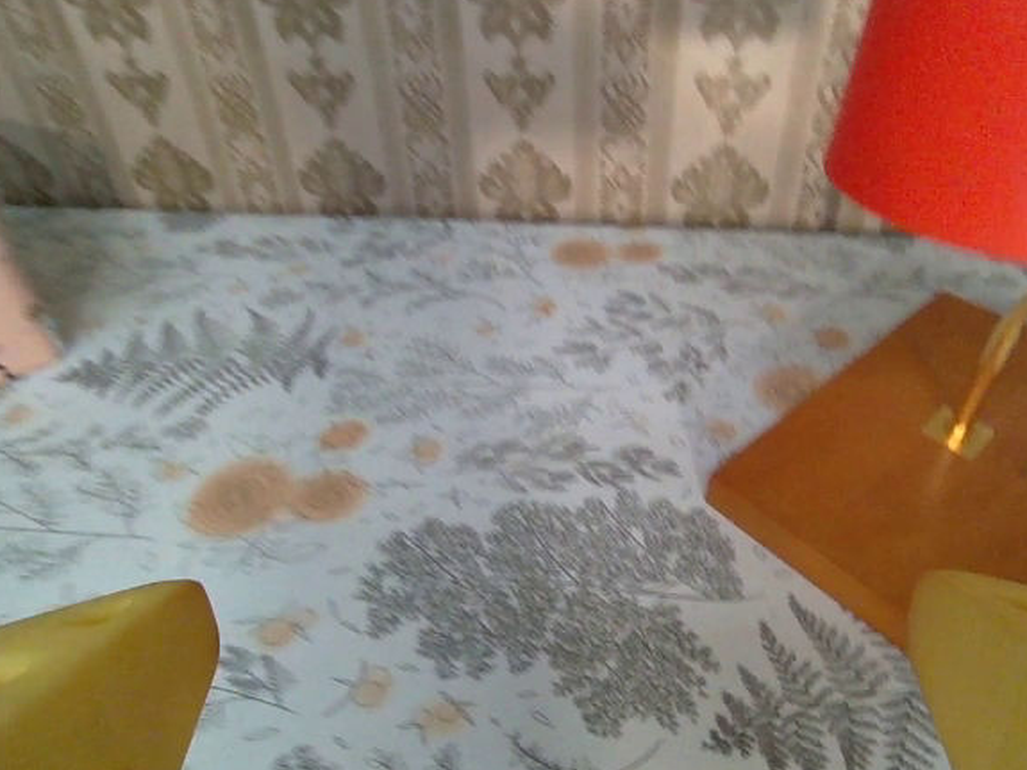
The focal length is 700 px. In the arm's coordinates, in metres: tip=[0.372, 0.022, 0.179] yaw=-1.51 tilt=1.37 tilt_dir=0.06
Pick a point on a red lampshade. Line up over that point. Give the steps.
Red lampshade: at (995, 79)
Where the gripper would land: below the image
Error right in the image ≈ 0.085 m
Error up in the image ≈ 0.079 m
Image right, in the arm's axes = (cos(yaw), sin(yaw)) = (cos(-1.51), sin(-1.51)) = (0.061, -0.998)
Image up, in the arm's axes = (-sin(yaw), cos(yaw)) = (0.998, 0.061)
Move = error right * image right + error up * image up = 0.085 * (0.061, -0.998) + 0.079 * (0.998, 0.061) = (0.084, -0.080) m
Target = tip + move = (0.372, 0.022) + (0.084, -0.080) = (0.456, -0.058) m
Length of the move = sqrt(0.084^2 + (-0.080)^2) = 0.116 m
Lined up already (within 0.02 m)? 0.116 >= 0.02, so no
